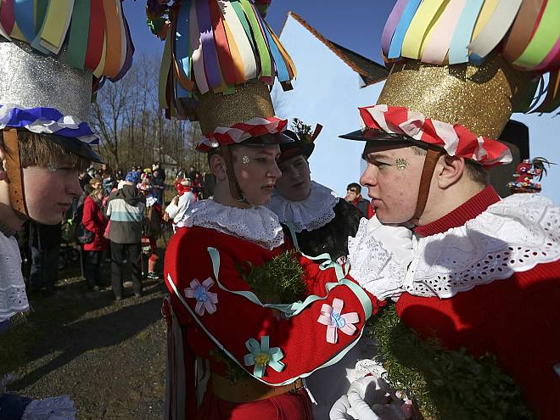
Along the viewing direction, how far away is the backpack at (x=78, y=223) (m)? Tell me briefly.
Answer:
In camera coordinates, the backpack at (x=78, y=223) has a depth of 3.731 m.
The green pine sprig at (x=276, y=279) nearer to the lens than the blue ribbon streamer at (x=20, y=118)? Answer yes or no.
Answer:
no
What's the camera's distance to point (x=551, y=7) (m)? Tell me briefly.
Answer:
Point (x=551, y=7) sits 0.722 m from the camera.
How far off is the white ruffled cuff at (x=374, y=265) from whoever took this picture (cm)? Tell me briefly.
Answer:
The range from the camera to the white ruffled cuff at (x=374, y=265) is 88.3 cm.
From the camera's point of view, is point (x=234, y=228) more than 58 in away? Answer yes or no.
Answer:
no
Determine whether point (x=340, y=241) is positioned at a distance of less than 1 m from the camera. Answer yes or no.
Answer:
no
